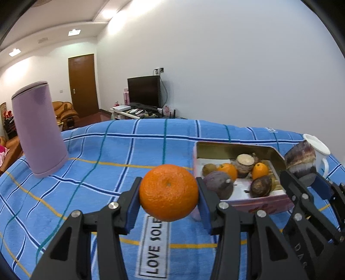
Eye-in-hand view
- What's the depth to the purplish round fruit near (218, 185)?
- I'd estimate 0.163 meters.
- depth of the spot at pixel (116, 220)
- It's 0.065 meters away.
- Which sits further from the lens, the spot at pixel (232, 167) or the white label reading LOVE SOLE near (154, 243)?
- The spot at pixel (232, 167) is further away.
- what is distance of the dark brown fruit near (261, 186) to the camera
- I'd say 0.167 meters.
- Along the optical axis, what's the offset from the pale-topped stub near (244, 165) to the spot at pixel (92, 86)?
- The spot at pixel (92, 86) is 3.231 meters farther back.
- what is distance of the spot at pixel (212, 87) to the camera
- Looks like 1.206 meters.
